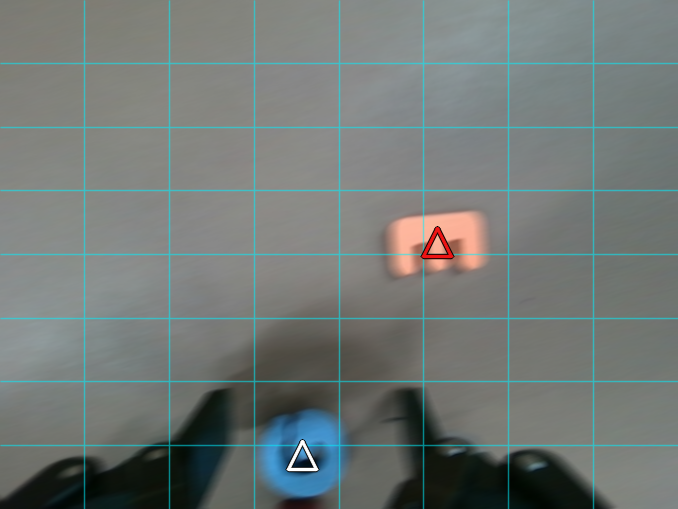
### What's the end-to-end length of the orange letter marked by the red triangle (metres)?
Somewhere around 0.032 metres.

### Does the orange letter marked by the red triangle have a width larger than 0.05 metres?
no

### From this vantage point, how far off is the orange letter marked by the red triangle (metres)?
It's about 0.144 metres away.

